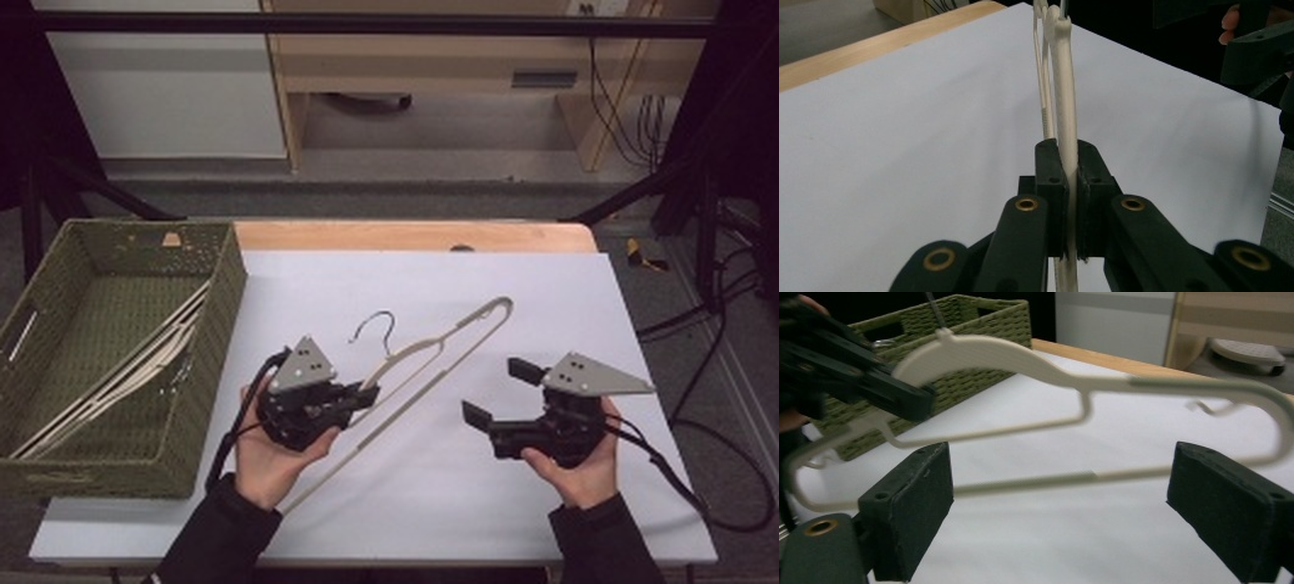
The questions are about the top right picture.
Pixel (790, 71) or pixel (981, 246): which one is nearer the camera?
pixel (981, 246)

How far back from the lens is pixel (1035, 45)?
425 millimetres

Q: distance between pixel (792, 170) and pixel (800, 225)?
64 millimetres

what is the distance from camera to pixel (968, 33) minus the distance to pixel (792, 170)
205 millimetres

